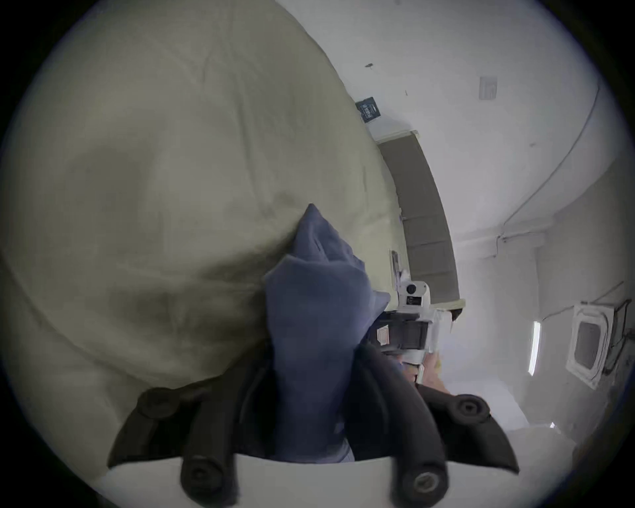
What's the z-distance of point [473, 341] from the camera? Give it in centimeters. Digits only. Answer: 227.5
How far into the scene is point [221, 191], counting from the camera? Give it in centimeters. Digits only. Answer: 7.9
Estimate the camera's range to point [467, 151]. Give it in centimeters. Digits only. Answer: 115.8
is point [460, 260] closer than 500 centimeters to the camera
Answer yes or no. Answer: Yes.
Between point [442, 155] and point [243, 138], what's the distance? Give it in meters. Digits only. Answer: 1.798
